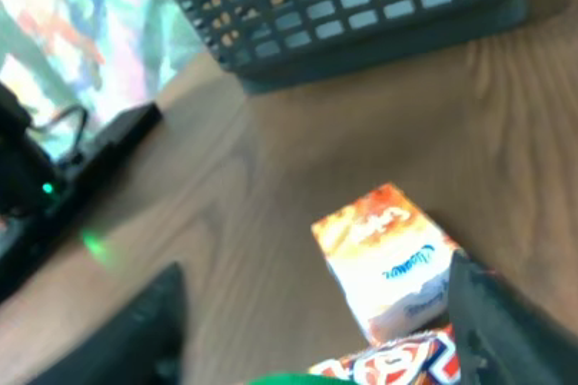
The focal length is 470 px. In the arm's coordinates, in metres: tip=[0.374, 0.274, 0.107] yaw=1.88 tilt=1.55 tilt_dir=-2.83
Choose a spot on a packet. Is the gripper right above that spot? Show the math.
Packet: pixel (387, 246)
Where the gripper would land: below the picture
Gap right in the picture ≈ 0.009 m
Gap up in the picture ≈ 0.100 m
Picture right, in the arm's axes = (cos(yaw), sin(yaw)) = (cos(1.88), sin(1.88)) = (-0.304, 0.953)
Picture up, in the arm's axes = (-sin(yaw), cos(yaw)) = (-0.953, -0.304)
Move = gap right × picture right + gap up × picture up = 0.009 × (-0.304, 0.953) + 0.100 × (-0.953, -0.304) = (-0.098, -0.022) m
Target = tip + move = (0.374, 0.274) + (-0.098, -0.022) = (0.276, 0.252) m
Length of the move = √((-0.098)² + (-0.022)²) = 0.100 m
Lined up (within 0.02 m)? 0.100 ≥ 0.02, so no
